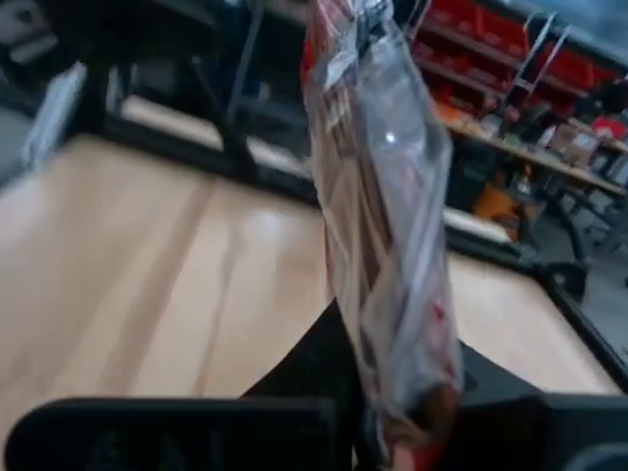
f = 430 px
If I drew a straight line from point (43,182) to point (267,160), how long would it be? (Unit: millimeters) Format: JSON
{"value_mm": 308}
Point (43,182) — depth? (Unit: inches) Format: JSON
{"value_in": 17.8}
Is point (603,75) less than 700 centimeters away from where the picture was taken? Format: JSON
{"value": true}
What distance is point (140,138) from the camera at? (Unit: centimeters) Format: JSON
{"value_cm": 59.6}
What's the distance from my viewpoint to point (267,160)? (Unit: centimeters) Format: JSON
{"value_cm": 66.6}
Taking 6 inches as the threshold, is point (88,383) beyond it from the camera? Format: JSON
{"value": true}
